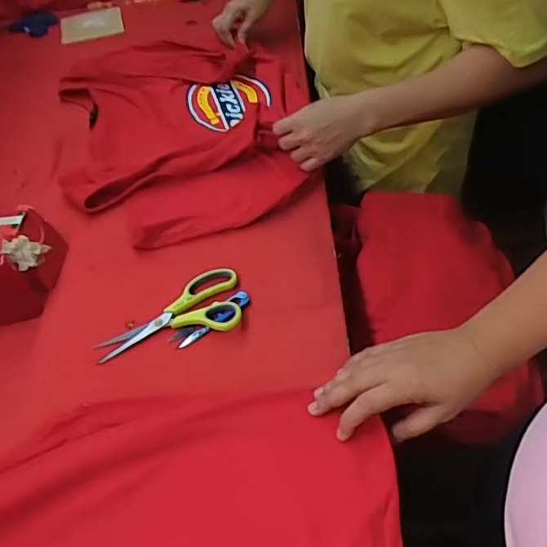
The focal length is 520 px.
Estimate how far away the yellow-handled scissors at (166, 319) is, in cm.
62.0
